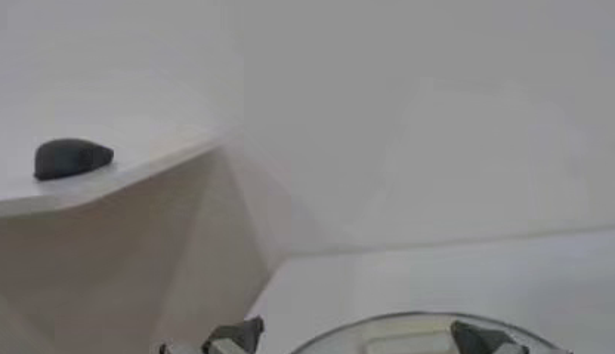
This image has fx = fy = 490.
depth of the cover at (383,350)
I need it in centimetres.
The estimated depth of the cover at (383,350) from the camera is 48.0 centimetres.
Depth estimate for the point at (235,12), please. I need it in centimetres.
The point at (235,12) sits 71.0 centimetres from the camera.
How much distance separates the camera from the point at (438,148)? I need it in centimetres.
The depth of the point at (438,148) is 70.7 centimetres.
